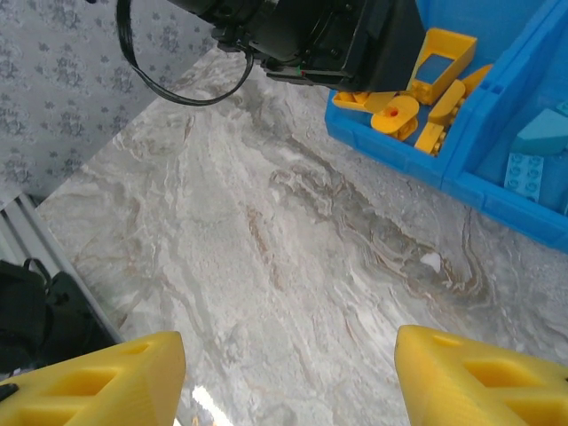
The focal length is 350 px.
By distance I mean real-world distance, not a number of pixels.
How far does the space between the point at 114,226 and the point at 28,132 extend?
22.6 cm

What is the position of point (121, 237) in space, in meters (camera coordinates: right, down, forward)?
(-0.230, 0.034, 0.484)

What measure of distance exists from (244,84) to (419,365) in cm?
55.4

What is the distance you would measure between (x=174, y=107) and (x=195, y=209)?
217mm

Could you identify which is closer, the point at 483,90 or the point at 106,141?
the point at 483,90

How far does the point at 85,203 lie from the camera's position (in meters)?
0.533

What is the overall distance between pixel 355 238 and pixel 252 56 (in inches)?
9.31

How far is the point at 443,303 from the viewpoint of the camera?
0.339 m

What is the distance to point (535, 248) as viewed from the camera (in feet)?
1.113

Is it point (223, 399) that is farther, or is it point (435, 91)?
point (435, 91)

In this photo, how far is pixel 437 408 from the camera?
7.0 cm

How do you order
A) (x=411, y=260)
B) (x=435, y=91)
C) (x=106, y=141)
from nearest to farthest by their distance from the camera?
(x=411, y=260)
(x=435, y=91)
(x=106, y=141)

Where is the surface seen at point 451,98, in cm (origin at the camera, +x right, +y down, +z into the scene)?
(19.5, -13.6, 40.5)

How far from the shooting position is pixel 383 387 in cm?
31.9

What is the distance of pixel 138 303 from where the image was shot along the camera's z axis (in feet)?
1.401

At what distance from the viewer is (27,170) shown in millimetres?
576

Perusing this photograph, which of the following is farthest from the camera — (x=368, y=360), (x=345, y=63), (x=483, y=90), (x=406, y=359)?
(x=368, y=360)

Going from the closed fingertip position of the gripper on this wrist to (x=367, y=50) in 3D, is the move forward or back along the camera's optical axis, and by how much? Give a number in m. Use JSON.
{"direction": "forward", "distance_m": 0.104}

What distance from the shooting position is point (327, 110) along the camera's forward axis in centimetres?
40.4

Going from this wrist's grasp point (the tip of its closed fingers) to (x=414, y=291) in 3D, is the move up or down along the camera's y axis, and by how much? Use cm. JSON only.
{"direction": "down", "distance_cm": 4.4}

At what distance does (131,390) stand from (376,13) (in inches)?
7.50

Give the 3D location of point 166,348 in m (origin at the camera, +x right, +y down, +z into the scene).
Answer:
(-0.028, 0.032, 0.082)

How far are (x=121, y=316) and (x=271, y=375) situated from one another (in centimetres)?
20.7

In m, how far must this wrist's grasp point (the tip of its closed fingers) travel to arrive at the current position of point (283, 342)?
0.285

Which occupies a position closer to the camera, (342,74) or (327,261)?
(342,74)

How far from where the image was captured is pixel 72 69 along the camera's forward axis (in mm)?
545

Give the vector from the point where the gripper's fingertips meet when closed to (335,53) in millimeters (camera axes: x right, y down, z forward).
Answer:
(25, -119, 87)
